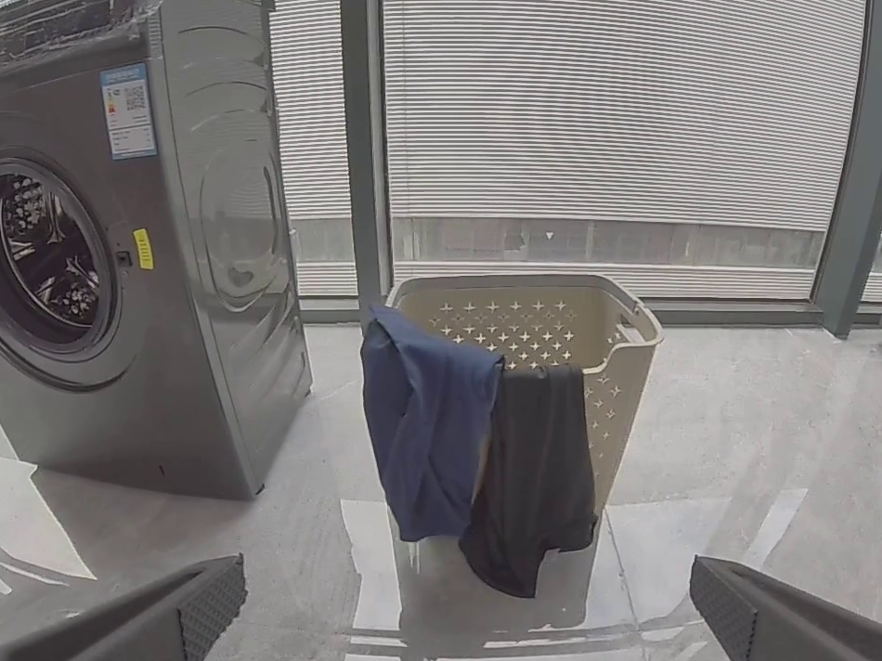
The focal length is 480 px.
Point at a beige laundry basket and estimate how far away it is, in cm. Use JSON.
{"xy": [587, 322], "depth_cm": 83.8}
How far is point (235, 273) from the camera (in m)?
0.71
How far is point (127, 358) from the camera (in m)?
0.65
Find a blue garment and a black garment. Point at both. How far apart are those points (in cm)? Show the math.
Blue garment: at (426, 387), depth ≈ 55.0 cm
Black garment: at (538, 491), depth ≈ 62.6 cm
Offset in the image plane ≈ 21.3 cm
Depth offset = 62.6 - 55.0 = 7.6 cm
Straight-line distance = √(offset in the image plane² + depth offset²) = √(21.3² + 7.6²) = 22.6 cm
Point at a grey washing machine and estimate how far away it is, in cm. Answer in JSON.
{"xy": [92, 144], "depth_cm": 49.8}
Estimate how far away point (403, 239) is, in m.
1.39
